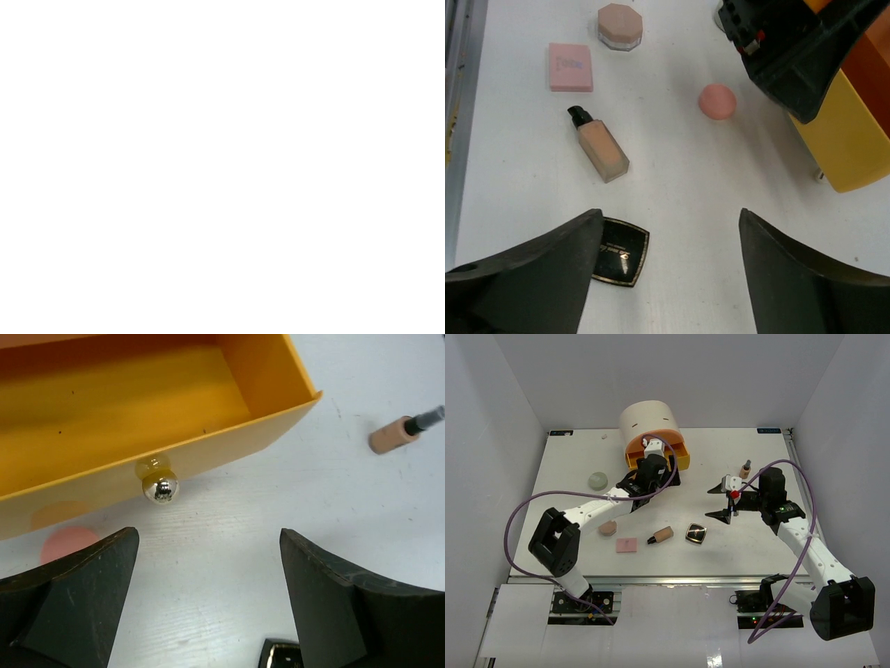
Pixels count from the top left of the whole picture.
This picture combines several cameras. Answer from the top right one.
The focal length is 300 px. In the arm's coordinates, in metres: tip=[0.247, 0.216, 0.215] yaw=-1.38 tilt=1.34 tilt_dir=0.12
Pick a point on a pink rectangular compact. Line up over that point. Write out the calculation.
Pink rectangular compact: pixel (570, 67)
Going straight down, the gripper lands at: (627, 271)
Offset right in the image: about -0.099 m
Offset up in the image: about 0.263 m
Image right, in the arm's axes = (cos(yaw), sin(yaw)) = (cos(-1.38), sin(-1.38)) = (0.190, -0.982)
Image up, in the arm's axes = (-sin(yaw), cos(yaw)) = (0.982, 0.190)
Move = offset right * image right + offset up * image up = -0.099 * (0.190, -0.982) + 0.263 * (0.982, 0.190) = (0.239, 0.147) m
New position = tip + move = (0.247, 0.216) + (0.239, 0.147) = (0.486, 0.363) m
Length of the move = sqrt(0.239^2 + 0.147^2) = 0.281 m
Lined up before moving (within 0.02 m)? 0.281 >= 0.02, so no
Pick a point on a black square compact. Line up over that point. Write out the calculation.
Black square compact: pixel (622, 251)
Going straight down, the gripper lands at: (627, 271)
Offset right in the image: about -0.008 m
Offset up in the image: about 0.021 m
Image right, in the arm's axes = (cos(yaw), sin(yaw)) = (cos(-1.38), sin(-1.38)) = (0.190, -0.982)
Image up, in the arm's axes = (-sin(yaw), cos(yaw)) = (0.982, 0.190)
Move = offset right * image right + offset up * image up = -0.008 * (0.190, -0.982) + 0.021 * (0.982, 0.190) = (0.019, 0.012) m
New position = tip + move = (0.247, 0.216) + (0.019, 0.012) = (0.266, 0.228) m
Length of the move = sqrt(0.019^2 + 0.012^2) = 0.022 m
Lined up before moving (within 0.02 m)? 0.022 >= 0.02, so no
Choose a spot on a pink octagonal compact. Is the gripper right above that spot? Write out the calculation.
Pink octagonal compact: pixel (620, 25)
Going straight down, the gripper lands at: (627, 271)
Offset right in the image: about -0.043 m
Offset up in the image: about 0.338 m
Image right, in the arm's axes = (cos(yaw), sin(yaw)) = (cos(-1.38), sin(-1.38)) = (0.190, -0.982)
Image up, in the arm's axes = (-sin(yaw), cos(yaw)) = (0.982, 0.190)
Move = offset right * image right + offset up * image up = -0.043 * (0.190, -0.982) + 0.338 * (0.982, 0.190) = (0.324, 0.106) m
New position = tip + move = (0.247, 0.216) + (0.324, 0.106) = (0.571, 0.322) m
Length of the move = sqrt(0.324^2 + 0.106^2) = 0.341 m
Lined up (within 0.02 m)? 0.341 >= 0.02, so no
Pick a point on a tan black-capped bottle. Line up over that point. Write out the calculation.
Tan black-capped bottle: pixel (598, 146)
Going straight down, the gripper lands at: (627, 271)
Offset right in the image: about -0.046 m
Offset up in the image: about 0.135 m
Image right, in the arm's axes = (cos(yaw), sin(yaw)) = (cos(-1.38), sin(-1.38)) = (0.190, -0.982)
Image up, in the arm's axes = (-sin(yaw), cos(yaw)) = (0.982, 0.190)
Move = offset right * image right + offset up * image up = -0.046 * (0.190, -0.982) + 0.135 * (0.982, 0.190) = (0.124, 0.071) m
New position = tip + move = (0.247, 0.216) + (0.124, 0.071) = (0.371, 0.287) m
Length of the move = sqrt(0.124^2 + 0.071^2) = 0.143 m
Lined up before moving (within 0.02 m)? 0.143 >= 0.02, so no
